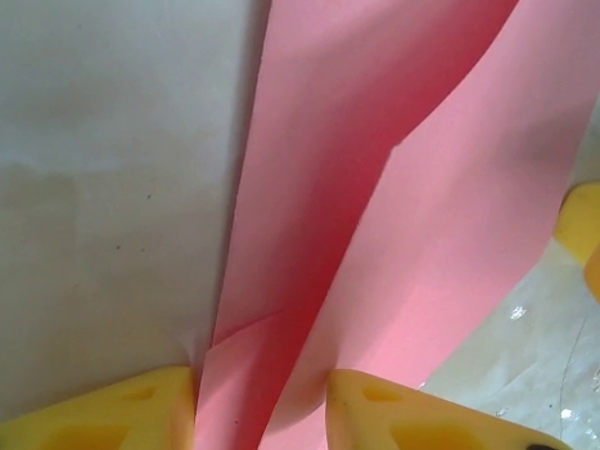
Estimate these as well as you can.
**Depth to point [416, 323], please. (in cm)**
About 12.2 cm

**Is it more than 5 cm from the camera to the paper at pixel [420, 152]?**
Yes

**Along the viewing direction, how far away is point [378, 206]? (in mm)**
About 98 mm

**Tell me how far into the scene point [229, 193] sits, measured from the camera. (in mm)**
About 80 mm

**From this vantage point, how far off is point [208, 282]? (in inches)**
About 3.4 in

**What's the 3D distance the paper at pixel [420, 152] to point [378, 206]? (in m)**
About 0.013 m

